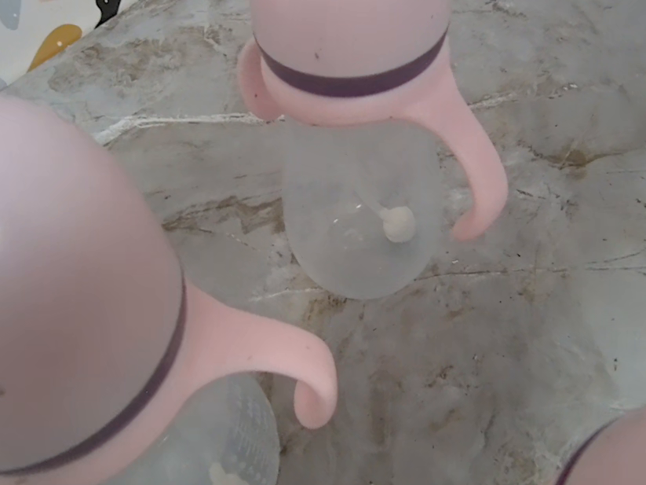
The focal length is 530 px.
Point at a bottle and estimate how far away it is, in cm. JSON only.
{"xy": [344, 63], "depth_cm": 15.0}
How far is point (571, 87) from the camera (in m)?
0.355
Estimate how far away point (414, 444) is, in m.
0.236
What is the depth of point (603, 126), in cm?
33.4
